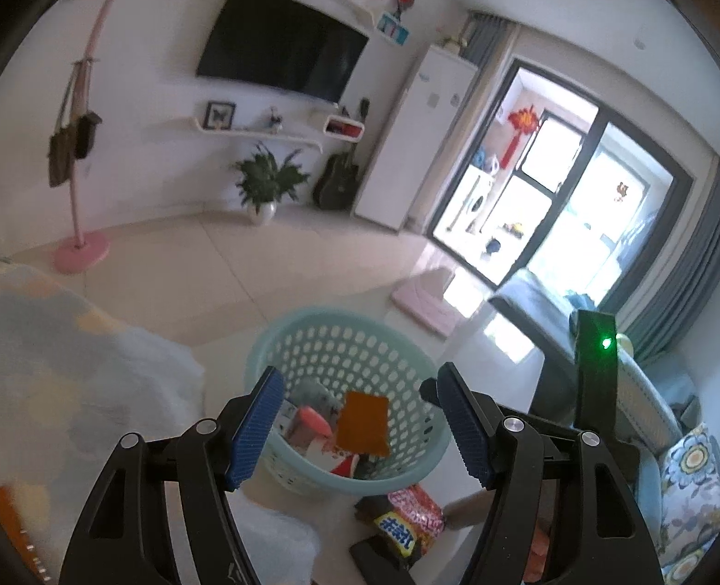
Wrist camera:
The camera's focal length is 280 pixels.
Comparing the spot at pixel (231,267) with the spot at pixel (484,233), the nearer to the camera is the spot at pixel (231,267).
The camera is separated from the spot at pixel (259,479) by 1.2ft.
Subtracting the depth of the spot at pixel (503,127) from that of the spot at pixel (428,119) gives -3.1ft.
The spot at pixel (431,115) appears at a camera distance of 6.0ft.
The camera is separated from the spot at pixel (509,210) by 10.2ft.
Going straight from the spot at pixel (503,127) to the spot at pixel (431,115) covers 5.8ft.
